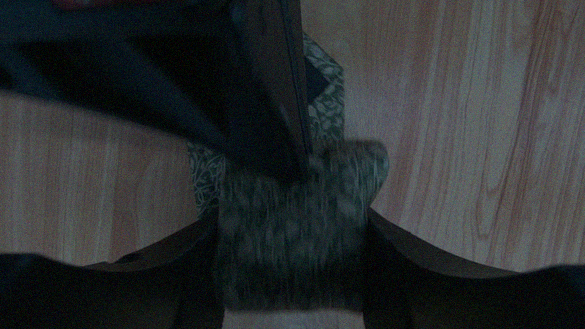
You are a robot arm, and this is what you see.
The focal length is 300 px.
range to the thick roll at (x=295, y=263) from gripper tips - 5 cm
